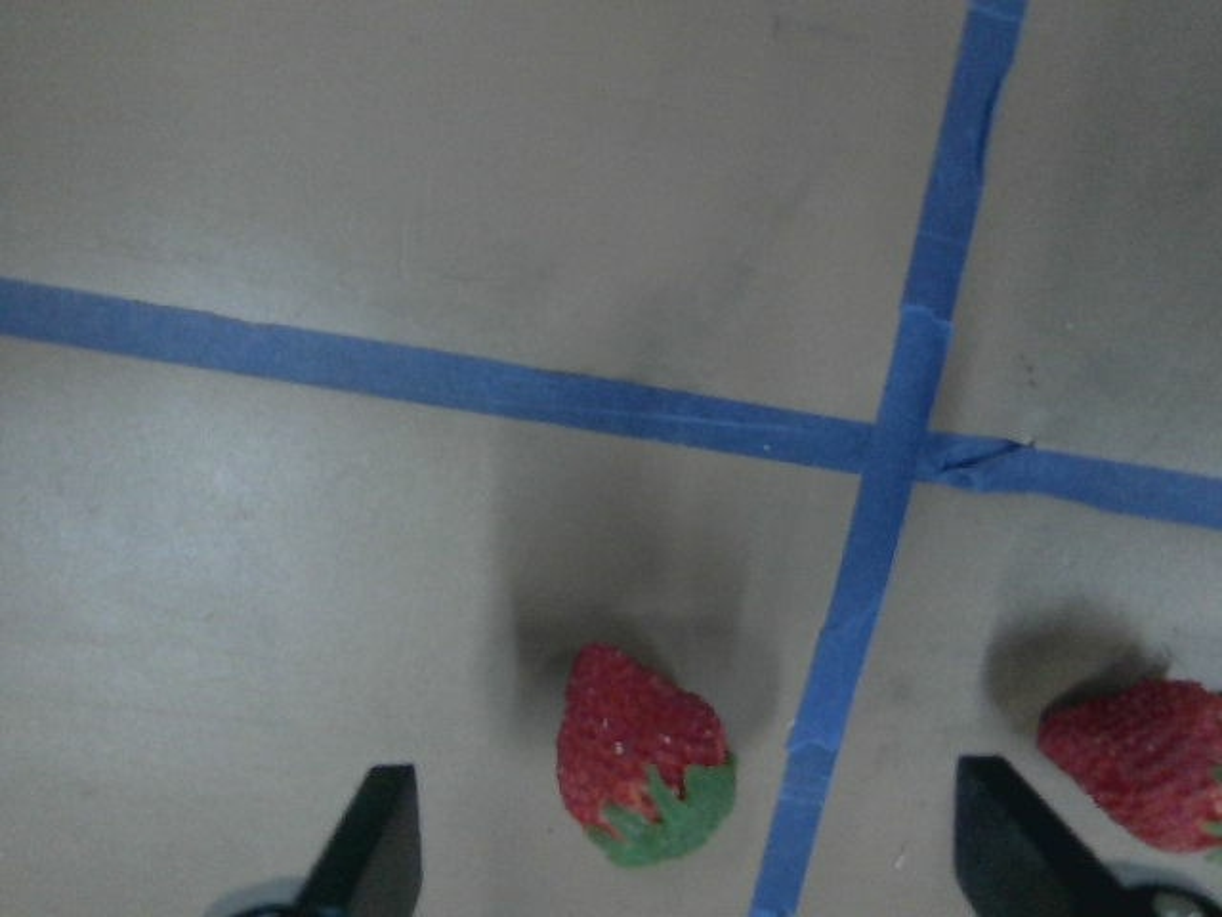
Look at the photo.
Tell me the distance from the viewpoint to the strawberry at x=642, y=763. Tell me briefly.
I'd say 0.149 metres.

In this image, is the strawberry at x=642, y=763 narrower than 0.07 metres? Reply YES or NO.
YES.

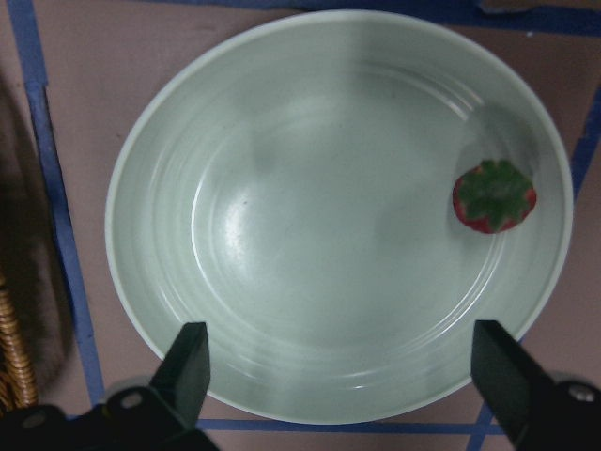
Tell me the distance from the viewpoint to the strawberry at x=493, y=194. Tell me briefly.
I'd say 0.179 metres.

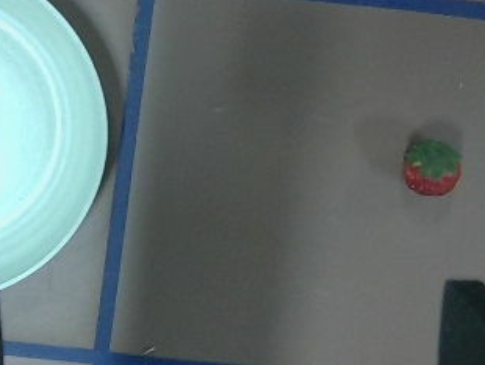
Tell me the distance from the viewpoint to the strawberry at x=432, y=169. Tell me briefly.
I'd say 0.408 metres.

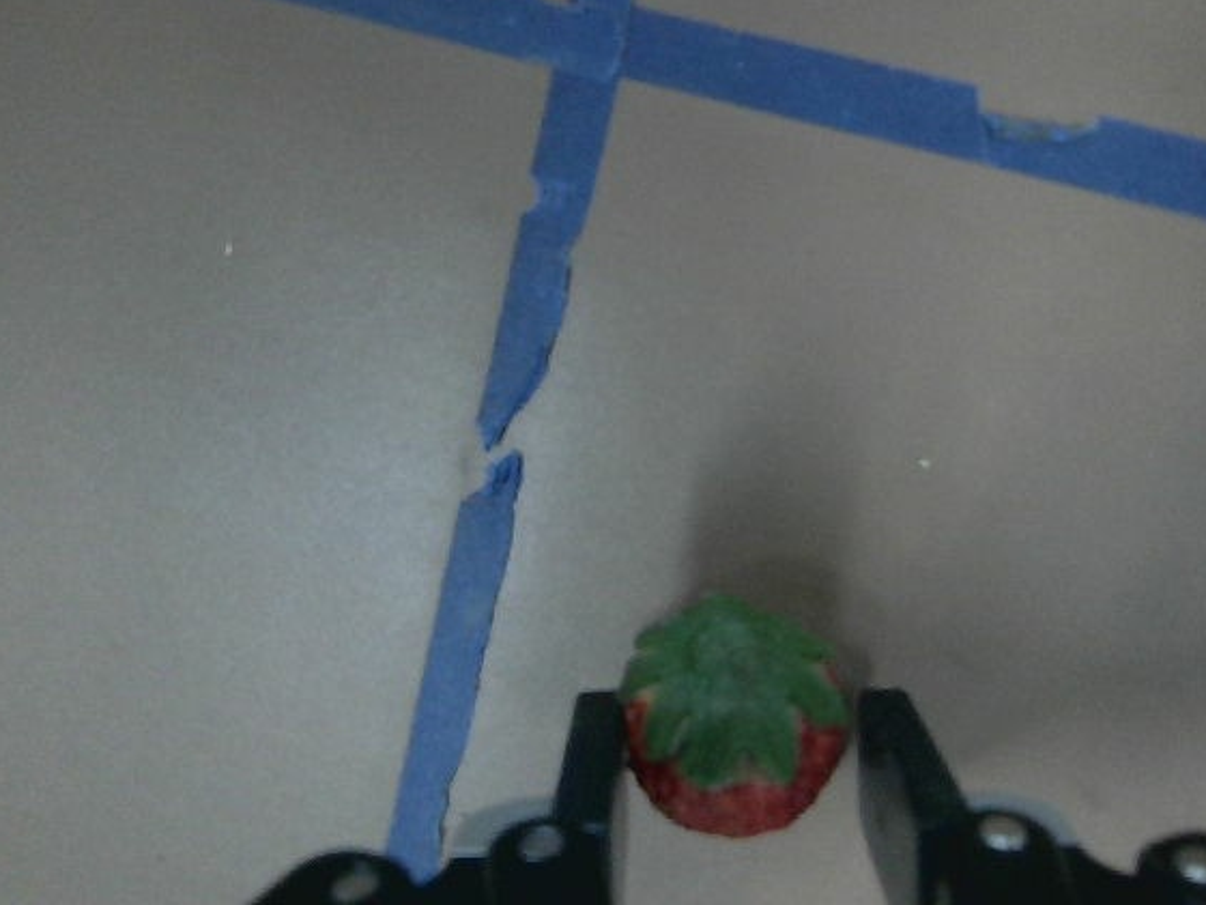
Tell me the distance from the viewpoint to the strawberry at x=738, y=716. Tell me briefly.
I'd say 0.137 metres.

